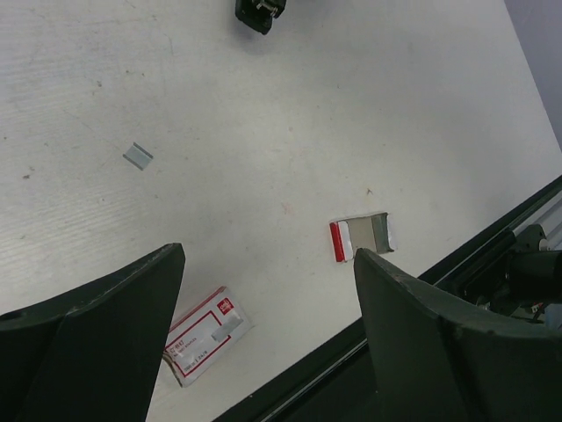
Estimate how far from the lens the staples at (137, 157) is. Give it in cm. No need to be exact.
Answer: 26 centimetres
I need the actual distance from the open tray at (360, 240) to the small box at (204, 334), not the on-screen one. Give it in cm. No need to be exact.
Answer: 17 centimetres
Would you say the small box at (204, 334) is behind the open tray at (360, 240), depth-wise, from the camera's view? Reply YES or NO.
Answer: NO
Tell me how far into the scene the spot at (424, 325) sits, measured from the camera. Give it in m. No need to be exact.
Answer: 0.08 metres
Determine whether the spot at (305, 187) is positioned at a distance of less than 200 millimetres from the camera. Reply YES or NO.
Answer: NO
